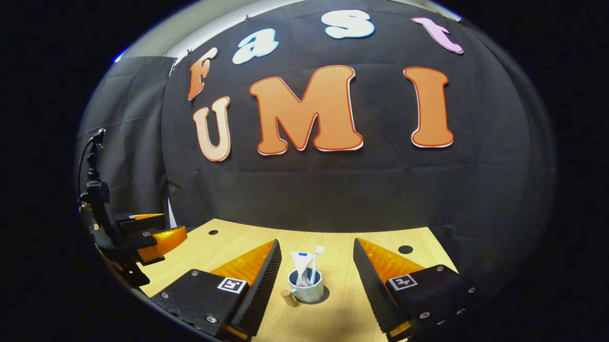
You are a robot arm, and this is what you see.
What distance is the small cork-like knob located at (288, 296) from the camera at, in inches? Answer in JSON.
Answer: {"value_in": 10.4}
What distance separates the point at (291, 221) from the camera, in inches? Answer in JSON.
Answer: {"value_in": 26.6}
Give me the range from the camera to the coaster located at (325, 294). Answer in inches. Answer in JSON.
Answer: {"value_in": 12.8}
Is the distance from the camera to the point at (235, 172) smaller than the distance from the camera to the point at (394, 264)? Answer in JSON.
Answer: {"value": false}
What is the depth value of the point at (249, 262), in inches? Answer in JSON.
Answer: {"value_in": 3.9}
